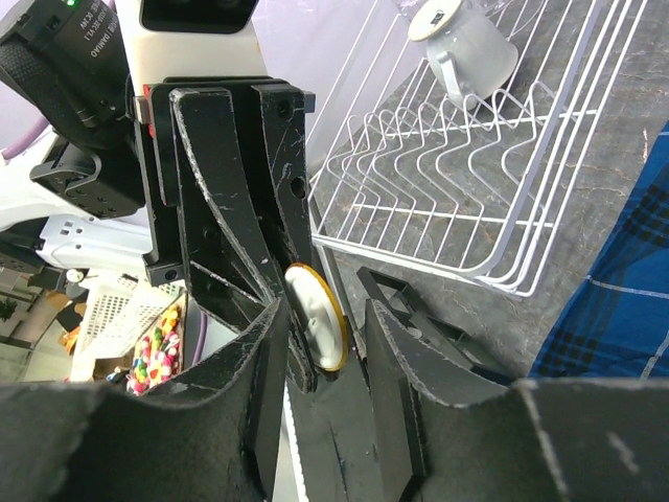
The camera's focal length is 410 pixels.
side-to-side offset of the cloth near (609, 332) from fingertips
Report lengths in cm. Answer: 20.2 centimetres to the right
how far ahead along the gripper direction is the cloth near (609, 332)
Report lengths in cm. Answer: About 6.3 centimetres
